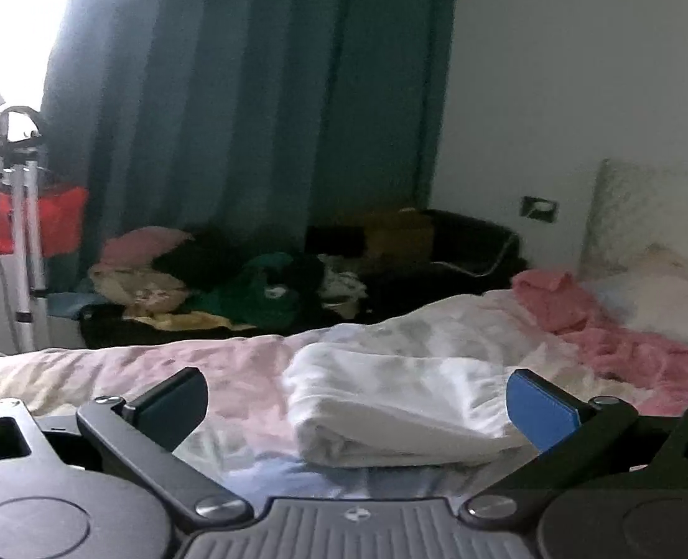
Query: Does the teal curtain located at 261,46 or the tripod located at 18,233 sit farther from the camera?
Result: The teal curtain.
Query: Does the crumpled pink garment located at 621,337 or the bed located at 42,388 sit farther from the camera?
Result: The crumpled pink garment.
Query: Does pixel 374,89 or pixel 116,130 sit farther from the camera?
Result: Pixel 374,89.
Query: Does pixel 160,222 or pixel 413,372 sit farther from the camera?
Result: Pixel 160,222.
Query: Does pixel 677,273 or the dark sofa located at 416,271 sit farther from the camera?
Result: The dark sofa located at 416,271.
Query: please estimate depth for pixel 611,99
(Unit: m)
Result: 1.44m.
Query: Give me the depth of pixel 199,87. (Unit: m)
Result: 1.60m.
